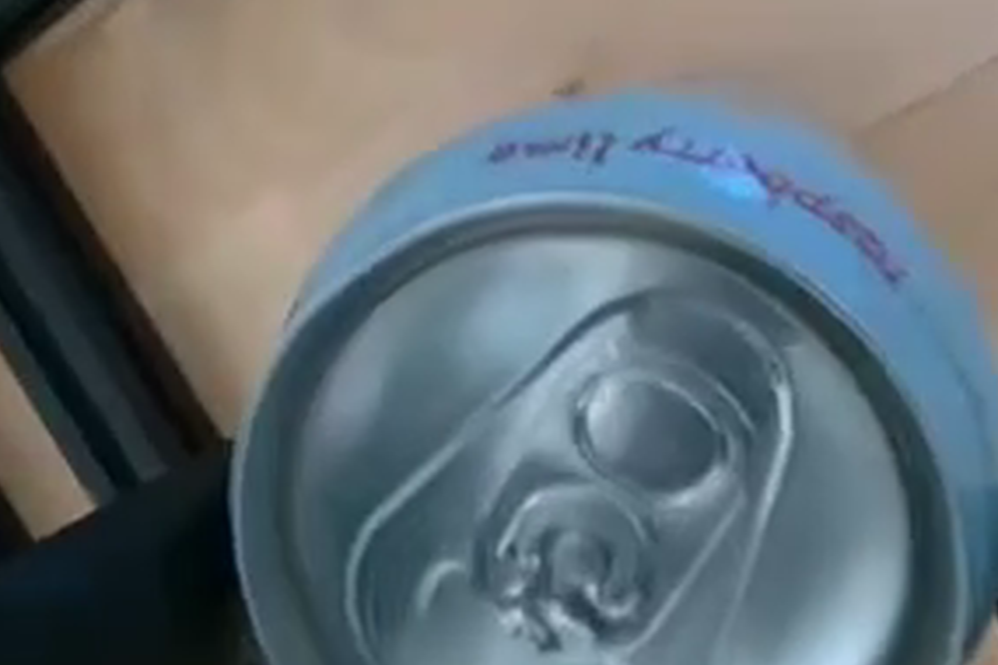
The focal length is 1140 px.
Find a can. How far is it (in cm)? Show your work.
Pixel: (621, 481)
Opposite edges: (288, 321), (964, 659)
Span in pixels = √((964 - 288)² + (659 - 321)²) = 756 px
Real span ≈ 5.4 cm
Depth = focal length · real span / span in pixels = 1140 · 5.4 / 756 = 8.1 cm
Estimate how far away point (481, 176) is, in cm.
8.3
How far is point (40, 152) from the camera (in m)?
0.230
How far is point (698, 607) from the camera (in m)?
0.083
